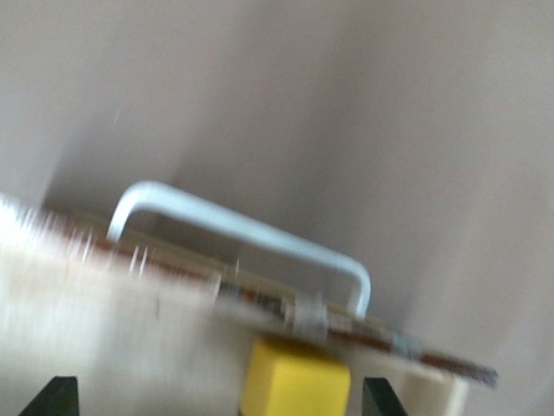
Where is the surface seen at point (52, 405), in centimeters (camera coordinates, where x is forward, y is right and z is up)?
(13.0, -6.2, -5.5)

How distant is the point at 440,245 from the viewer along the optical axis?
1.672ft

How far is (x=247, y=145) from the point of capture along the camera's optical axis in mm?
442

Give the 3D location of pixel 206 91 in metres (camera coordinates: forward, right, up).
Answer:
(0.428, -0.064, 0.104)

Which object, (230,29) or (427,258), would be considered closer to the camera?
(230,29)

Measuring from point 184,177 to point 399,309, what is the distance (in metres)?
0.253

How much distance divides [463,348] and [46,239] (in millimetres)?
447

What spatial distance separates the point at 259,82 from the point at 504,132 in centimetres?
27.7

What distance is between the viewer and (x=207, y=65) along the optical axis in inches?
16.84

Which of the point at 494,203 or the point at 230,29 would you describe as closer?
the point at 230,29

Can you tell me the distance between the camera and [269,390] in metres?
0.283

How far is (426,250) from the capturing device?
505 millimetres

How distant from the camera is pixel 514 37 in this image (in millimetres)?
530

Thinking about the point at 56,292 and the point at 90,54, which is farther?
the point at 90,54

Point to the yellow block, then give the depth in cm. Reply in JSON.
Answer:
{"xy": [295, 396], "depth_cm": 28.6}

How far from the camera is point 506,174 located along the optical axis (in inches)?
20.96

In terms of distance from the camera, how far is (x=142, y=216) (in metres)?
0.414

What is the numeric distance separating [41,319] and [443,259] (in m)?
0.393
